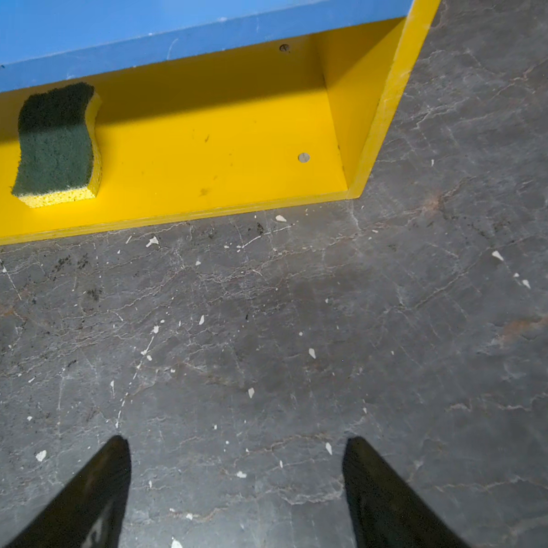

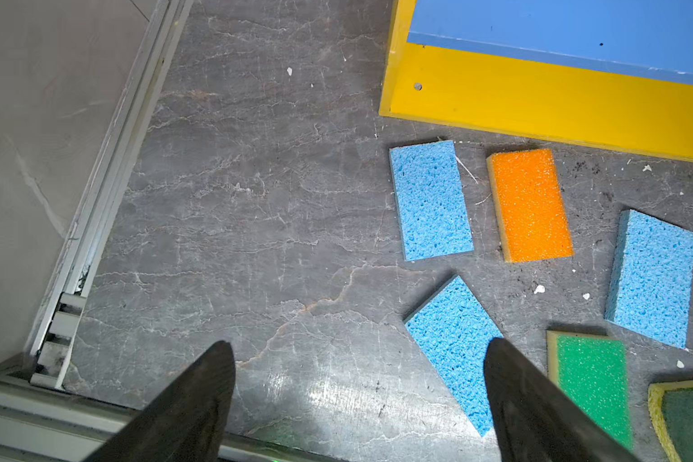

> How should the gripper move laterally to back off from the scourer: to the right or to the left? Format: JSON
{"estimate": "left"}
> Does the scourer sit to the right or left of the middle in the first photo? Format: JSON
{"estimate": "left"}
